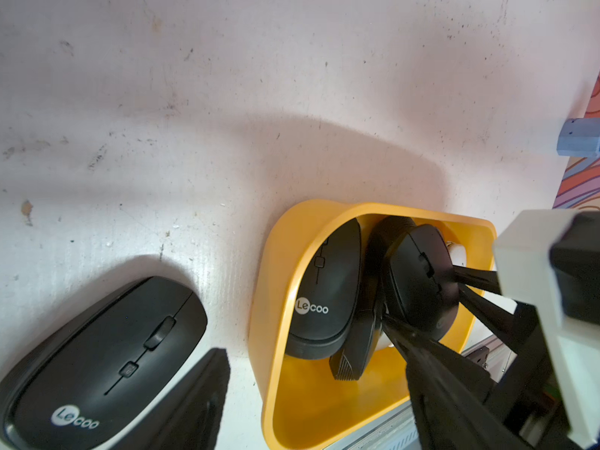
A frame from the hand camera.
fingertips to the black mouse at (422, 280), forward component along the gripper's axis only? Measure in inches. Round it. Return JSON.
Answer: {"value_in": 4}
Measure the sideways offset of the black mouse at (422, 280) from the jaws. Measure in inches. Round it. Return JSON. Count right as positive.
Answer: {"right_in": 3}
